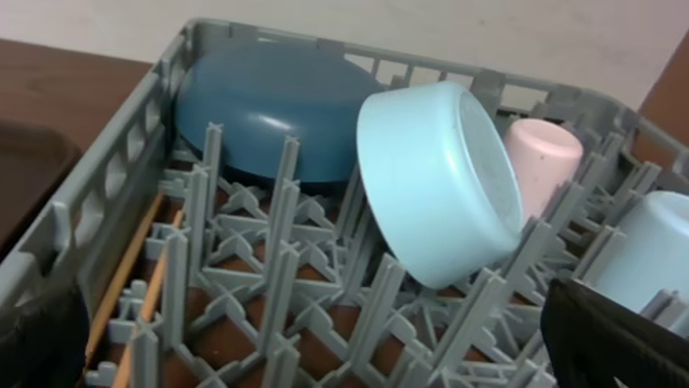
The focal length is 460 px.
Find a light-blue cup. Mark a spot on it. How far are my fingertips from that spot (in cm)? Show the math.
Where the fingertips would meet: pixel (311, 320), depth ≈ 9.5 cm
Light-blue cup: pixel (436, 170), depth ≈ 21.1 cm
Ahead = object depth − fingertip depth = 21.1 − 9.5 = 11.6 cm
Right of the fingertips ≈ 5.8 cm
Down from the fingertips ≈ -2.7 cm
Distance = √(ahead² + right² + down²) = √(11.6² + 5.8² + (-2.7)²) = 13.2 cm
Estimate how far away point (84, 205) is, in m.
0.23
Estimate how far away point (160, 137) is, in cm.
35.4
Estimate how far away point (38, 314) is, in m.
0.08
